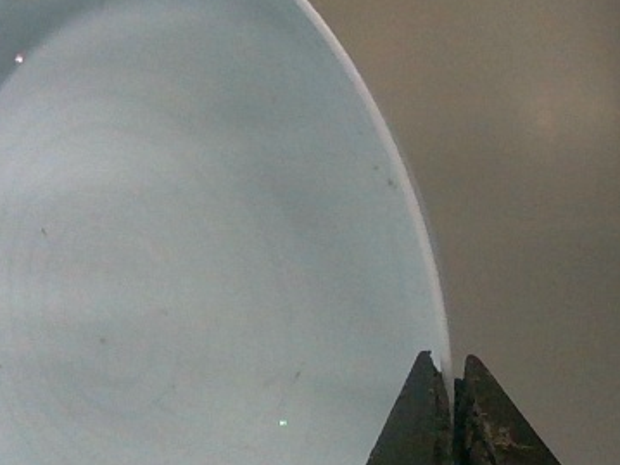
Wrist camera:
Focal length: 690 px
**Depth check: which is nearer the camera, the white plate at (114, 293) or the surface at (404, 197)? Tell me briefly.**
Going with the surface at (404, 197).

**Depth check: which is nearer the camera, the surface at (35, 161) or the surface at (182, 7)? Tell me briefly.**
Going with the surface at (182, 7).

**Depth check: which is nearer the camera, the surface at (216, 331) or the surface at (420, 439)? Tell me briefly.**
Going with the surface at (420, 439).

